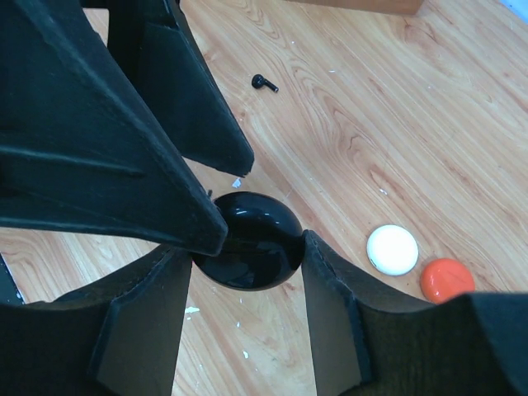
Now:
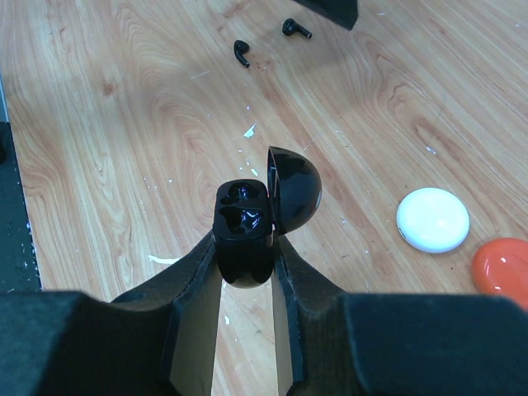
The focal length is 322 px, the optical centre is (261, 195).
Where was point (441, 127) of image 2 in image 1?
[388, 172]
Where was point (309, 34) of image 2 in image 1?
[276, 88]
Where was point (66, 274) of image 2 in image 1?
hidden
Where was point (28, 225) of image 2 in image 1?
[18, 295]
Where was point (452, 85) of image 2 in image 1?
[392, 136]
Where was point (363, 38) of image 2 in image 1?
[320, 93]
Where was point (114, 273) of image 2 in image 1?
hidden
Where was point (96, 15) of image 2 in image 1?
hidden
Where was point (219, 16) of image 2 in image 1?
hidden
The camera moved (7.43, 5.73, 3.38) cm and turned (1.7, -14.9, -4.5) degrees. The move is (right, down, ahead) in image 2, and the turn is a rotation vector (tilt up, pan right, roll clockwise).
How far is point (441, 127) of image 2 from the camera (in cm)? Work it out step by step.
Match in image 1: (388, 172)
Lens distortion: small
Corrected for the turn = (388, 172) rotated by (-1.7, 14.9, 4.5) degrees = (500, 194)
Shift in y = 194 - 127 = 67 px
Pixels from centre = 194 - 195 = -1 px
Depth = (focal length × move down - pixels from centre × move ahead) / shift = (322 × 5.73 - (-1) × 3.38) / 67 = (1845.06 - (-3.38)) / 67 = 1848.44 / 67 = 27.6 cm
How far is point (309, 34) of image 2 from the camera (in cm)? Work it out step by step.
Match in image 1: (276, 88)
Lens distortion: small
Corrected for the turn = (276, 88) rotated by (-1.7, 14.9, 4.5) degrees = (371, 98)
Shift in y = 98 - 34 = 64 px
Pixels from centre = 98 - 195 = -97 px
Depth = (focal length × move down - pixels from centre × move ahead) / shift = (322 × 5.73 - (-97) × 3.38) / 64 = (1845.06 - (-327.86)) / 64 = 2172.92 / 64 = 34.0 cm
